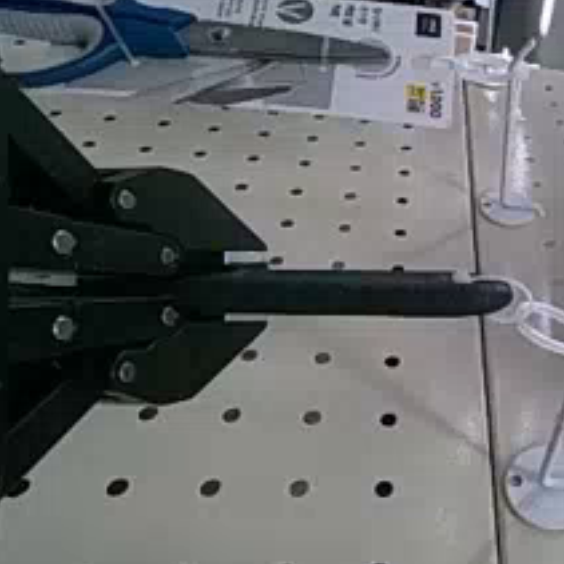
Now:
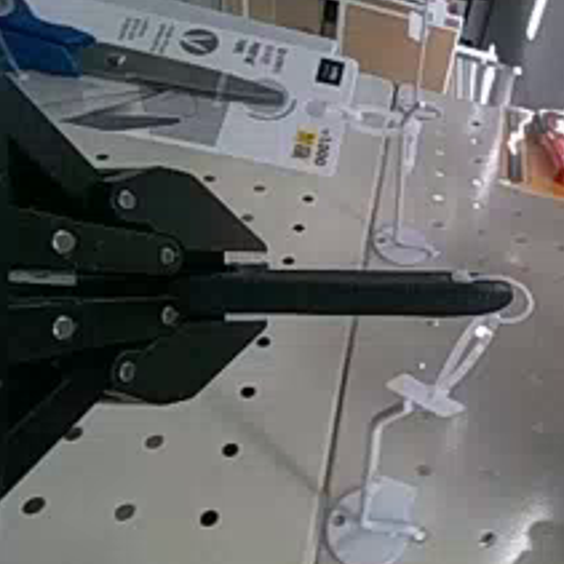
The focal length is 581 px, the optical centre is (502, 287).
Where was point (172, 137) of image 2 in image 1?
[287, 104]
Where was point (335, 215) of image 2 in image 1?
[434, 185]
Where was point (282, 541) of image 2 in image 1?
[462, 507]
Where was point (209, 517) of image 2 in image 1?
[384, 487]
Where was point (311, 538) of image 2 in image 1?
[489, 502]
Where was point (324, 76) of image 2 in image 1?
[424, 29]
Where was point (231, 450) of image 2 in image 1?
[389, 420]
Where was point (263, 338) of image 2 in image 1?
hidden
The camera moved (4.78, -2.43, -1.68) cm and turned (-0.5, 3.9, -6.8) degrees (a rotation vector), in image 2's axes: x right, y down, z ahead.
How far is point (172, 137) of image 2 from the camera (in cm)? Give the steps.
In image 1: (287, 104)
Lens distortion: small
Without the rotation = (287, 104) rotated by (0.5, -3.9, 6.8) degrees = (265, 66)
Shift in x = 265 − 172 = 93 px
Pixels from centre = 265 − 502 = -237 px
Depth = (focal length × move right − pixels from centre × move ahead) ÷ shift = (581 × 4.78 − (-237) × (-1.68)) ÷ 93 = (2777.18 − 398.16) ÷ 93 = 2379.02 ÷ 93 = 25.6 cm
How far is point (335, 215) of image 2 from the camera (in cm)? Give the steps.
In image 1: (434, 185)
Lens distortion: small
Without the rotation = (434, 185) rotated by (0.5, -3.9, 6.8) degrees = (407, 169)
Shift in x = 407 − 335 = 72 px
Pixels from centre = 407 − 502 = -95 px
Depth = (focal length × move right − pixels from centre × move ahead) ÷ shift = (581 × 4.78 − (-95) × (-1.68)) ÷ 72 = (2777.18 − 159.6) ÷ 72 = 2617.58 ÷ 72 = 36.4 cm
